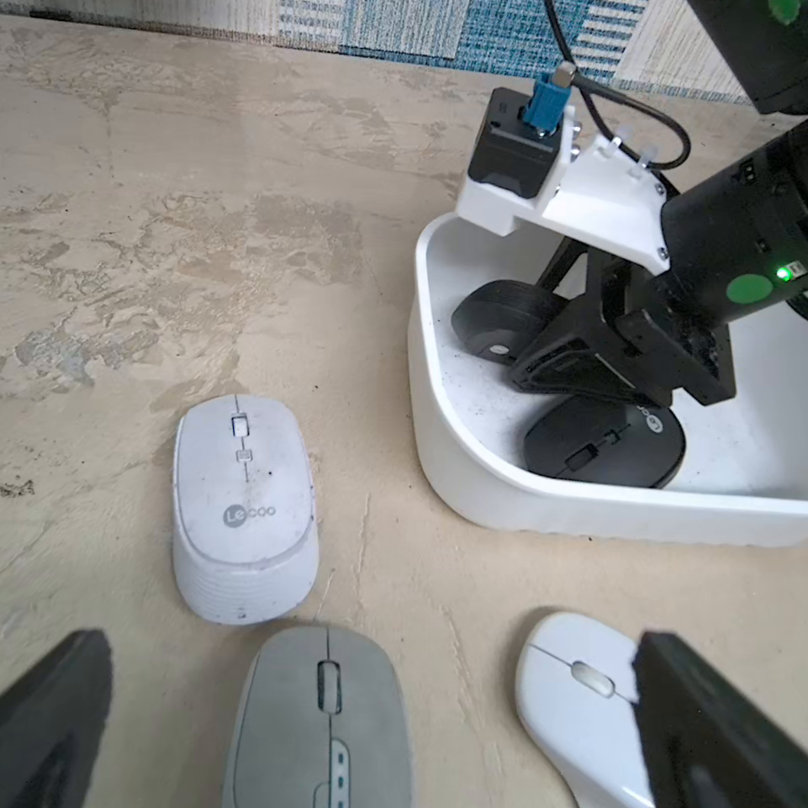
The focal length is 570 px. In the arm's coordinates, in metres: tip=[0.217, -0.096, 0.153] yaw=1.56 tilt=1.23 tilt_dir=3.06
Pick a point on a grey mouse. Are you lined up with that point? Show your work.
Grey mouse: pixel (323, 748)
Going straight down, the gripper lands at: (307, 769)
Offset right in the image ≈ 0.005 m
Offset up in the image ≈ 0.005 m
Image right, in the arm's axes = (cos(yaw), sin(yaw)) = (cos(1.56), sin(1.56)) = (0.011, 1.000)
Image up, in the arm's axes = (-sin(yaw), cos(yaw)) = (-1.000, 0.011)
Move = offset right × image right + offset up × image up = 0.005 × (0.011, 1.000) + 0.005 × (-1.000, 0.011) = (-0.005, 0.005) m
New position = tip + move = (0.217, -0.096) + (-0.005, 0.005) = (0.212, -0.091) m
Length of the move = √((-0.005)² + 0.005²) = 0.007 m
Lined up (within 0.02 m)? 0.007 < 0.02, so yes
